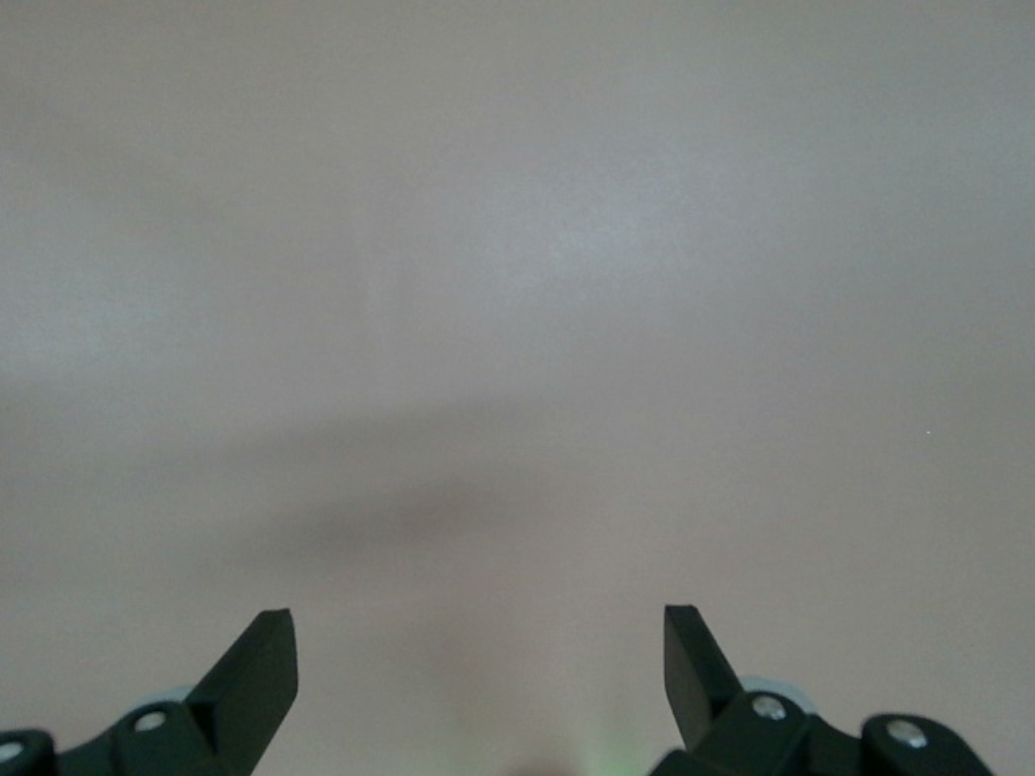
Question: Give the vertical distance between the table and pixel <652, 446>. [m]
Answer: 0.000

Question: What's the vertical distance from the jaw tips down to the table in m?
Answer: 0.491

